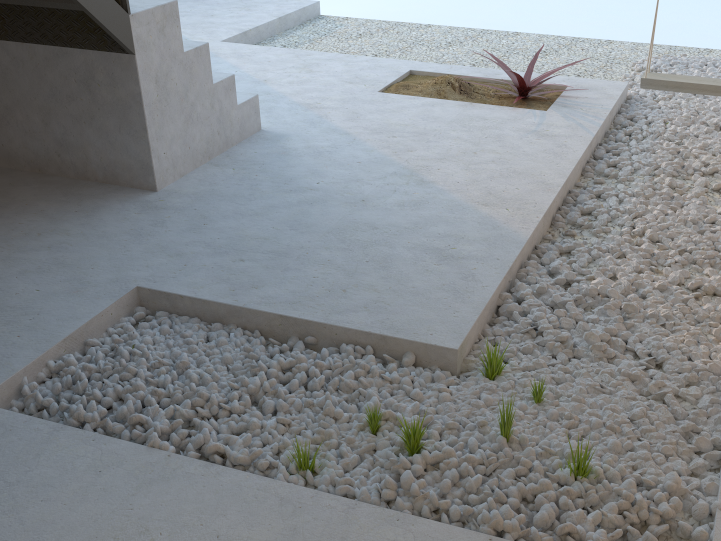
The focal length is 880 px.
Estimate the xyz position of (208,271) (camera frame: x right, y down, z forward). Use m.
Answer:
(-0.55, 0.01, 3.28)

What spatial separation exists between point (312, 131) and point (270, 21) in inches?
109

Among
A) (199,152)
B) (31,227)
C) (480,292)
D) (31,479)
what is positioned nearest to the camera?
(31,479)

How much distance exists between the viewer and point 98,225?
12.1 feet

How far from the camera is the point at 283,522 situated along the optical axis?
215 cm

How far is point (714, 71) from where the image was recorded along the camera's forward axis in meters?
6.02

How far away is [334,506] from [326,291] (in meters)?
1.06

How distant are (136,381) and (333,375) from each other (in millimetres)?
600

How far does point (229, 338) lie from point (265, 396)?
1.32 ft

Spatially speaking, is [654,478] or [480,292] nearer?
[654,478]

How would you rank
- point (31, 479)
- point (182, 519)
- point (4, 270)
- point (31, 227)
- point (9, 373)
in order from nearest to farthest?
point (182, 519) < point (31, 479) < point (9, 373) < point (4, 270) < point (31, 227)

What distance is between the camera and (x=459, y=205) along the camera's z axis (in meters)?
3.80

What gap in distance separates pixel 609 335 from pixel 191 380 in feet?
4.48

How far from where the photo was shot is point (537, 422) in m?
2.51

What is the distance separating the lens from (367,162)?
4.29 m

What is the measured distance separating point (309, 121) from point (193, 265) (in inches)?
69.2

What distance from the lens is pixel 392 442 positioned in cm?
248

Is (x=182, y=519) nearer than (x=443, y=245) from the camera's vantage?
Yes

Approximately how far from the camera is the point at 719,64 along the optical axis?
620 cm

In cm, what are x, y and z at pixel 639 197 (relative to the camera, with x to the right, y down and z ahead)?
(130, -34, 410)

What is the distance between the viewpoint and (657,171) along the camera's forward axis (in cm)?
438

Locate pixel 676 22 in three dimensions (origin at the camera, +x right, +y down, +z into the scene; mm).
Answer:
(3759, -2934, 10688)

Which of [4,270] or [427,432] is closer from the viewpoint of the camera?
[427,432]
